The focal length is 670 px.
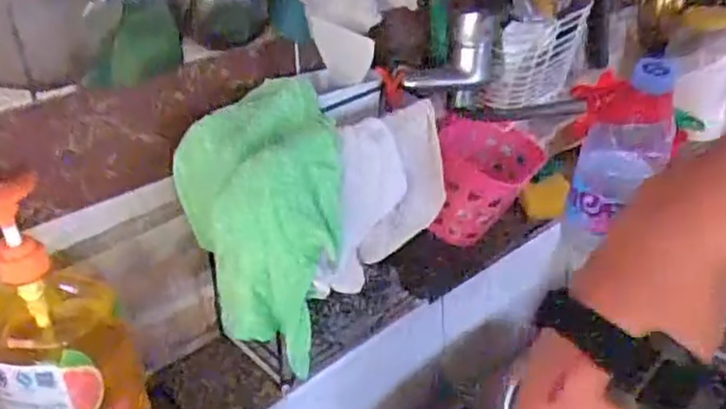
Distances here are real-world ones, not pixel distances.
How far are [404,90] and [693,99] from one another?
2.250ft

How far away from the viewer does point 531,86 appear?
2.795 feet

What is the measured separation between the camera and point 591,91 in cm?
59.5

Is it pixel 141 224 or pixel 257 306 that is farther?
pixel 141 224

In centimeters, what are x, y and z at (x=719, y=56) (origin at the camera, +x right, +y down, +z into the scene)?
(58.3, -24.3, 110.5)

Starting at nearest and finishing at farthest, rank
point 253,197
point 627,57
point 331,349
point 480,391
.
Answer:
point 253,197, point 331,349, point 480,391, point 627,57

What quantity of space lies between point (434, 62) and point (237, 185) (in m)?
0.267

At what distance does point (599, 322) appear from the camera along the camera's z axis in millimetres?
294

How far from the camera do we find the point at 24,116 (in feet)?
1.722

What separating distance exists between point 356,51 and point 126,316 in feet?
1.130

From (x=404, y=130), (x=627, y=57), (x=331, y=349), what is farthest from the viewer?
(x=627, y=57)

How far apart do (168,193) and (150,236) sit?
47mm

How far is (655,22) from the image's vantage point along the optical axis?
1.195 m

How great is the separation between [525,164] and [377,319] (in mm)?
343

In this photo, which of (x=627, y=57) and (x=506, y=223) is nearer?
(x=506, y=223)

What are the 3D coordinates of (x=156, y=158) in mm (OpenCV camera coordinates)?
(-193, -43, 626)

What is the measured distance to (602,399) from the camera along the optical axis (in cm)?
28.7

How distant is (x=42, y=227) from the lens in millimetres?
556

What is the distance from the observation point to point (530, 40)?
2.591ft

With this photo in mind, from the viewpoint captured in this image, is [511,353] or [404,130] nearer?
[404,130]

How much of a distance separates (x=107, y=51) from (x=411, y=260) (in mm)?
406

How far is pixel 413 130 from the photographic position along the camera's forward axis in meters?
0.627

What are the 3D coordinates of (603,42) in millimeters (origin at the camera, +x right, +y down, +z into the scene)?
(418, -281, 1172)
